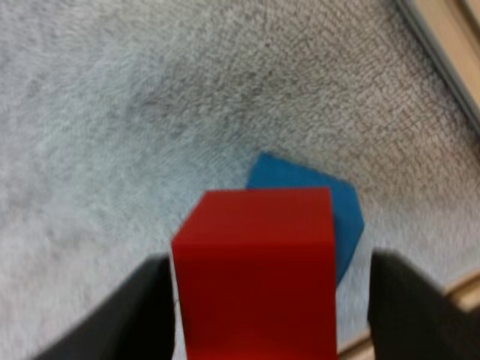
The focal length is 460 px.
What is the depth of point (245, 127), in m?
0.180
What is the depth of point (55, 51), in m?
0.177
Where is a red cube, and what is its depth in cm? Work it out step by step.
Position in the image: (255, 278)
Edges: (176, 275), (335, 273)
Apparent span = √((335 - 176)² + (275 - 273)²) = 159 px
Physical span ≈ 3.6 cm
Distance = focal length · physical span / apparent span = 460 · 3.6 / 159 = 10.4 cm
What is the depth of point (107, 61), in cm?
17.7
